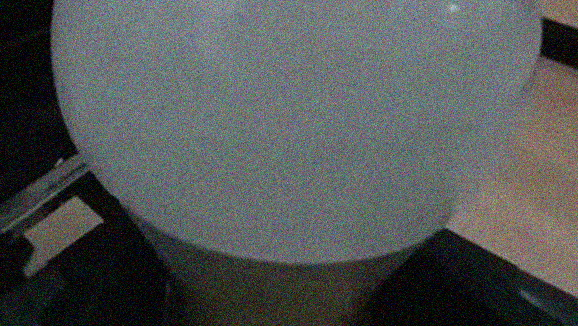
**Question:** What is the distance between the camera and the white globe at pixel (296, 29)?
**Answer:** Around 0.059 m

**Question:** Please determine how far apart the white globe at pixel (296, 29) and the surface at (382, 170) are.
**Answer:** Around 0.018 m

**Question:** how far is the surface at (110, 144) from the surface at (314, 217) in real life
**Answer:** Around 0.025 m

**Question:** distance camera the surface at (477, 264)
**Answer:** Around 0.081 m

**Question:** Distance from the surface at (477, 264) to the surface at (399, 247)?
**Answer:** Around 0.017 m

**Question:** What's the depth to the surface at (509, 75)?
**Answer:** Around 0.066 m

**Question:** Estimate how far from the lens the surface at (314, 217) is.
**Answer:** Around 0.065 m

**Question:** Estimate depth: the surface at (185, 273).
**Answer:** Around 0.075 m

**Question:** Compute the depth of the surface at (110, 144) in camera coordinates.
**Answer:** Around 0.066 m

